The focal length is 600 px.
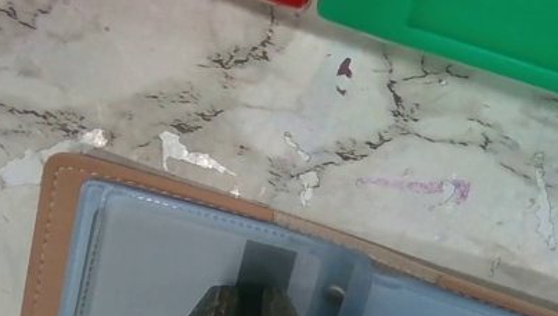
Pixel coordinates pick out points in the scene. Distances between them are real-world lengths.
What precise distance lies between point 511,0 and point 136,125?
0.09m

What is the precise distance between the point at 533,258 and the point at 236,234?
73 millimetres

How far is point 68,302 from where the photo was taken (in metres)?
0.16

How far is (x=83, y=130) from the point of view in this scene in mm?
153

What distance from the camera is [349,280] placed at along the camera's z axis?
14.7cm

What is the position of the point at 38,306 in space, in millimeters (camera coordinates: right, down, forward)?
(-67, 42, 163)

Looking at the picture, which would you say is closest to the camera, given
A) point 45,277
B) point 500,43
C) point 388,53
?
point 500,43

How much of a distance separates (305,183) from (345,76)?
0.089ft

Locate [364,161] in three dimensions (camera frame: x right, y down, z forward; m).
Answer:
(0.021, 0.001, 0.145)

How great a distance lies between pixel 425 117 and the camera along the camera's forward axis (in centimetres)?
14.1

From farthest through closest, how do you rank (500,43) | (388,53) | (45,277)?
(45,277), (388,53), (500,43)

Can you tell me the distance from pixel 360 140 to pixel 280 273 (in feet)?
0.12

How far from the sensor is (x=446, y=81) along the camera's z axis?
139mm

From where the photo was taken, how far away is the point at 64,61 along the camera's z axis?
0.15 metres

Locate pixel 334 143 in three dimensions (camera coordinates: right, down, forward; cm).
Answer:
(1.3, -0.3, 14.5)

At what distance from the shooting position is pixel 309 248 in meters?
0.15

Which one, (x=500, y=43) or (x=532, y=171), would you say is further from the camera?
(x=532, y=171)

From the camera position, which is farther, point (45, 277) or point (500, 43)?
point (45, 277)

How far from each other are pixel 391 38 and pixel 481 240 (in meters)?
0.06

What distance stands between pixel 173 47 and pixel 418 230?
0.242 ft

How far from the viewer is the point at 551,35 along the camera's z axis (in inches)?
3.87

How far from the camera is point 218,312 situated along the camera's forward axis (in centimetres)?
12.0

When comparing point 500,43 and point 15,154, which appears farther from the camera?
point 15,154
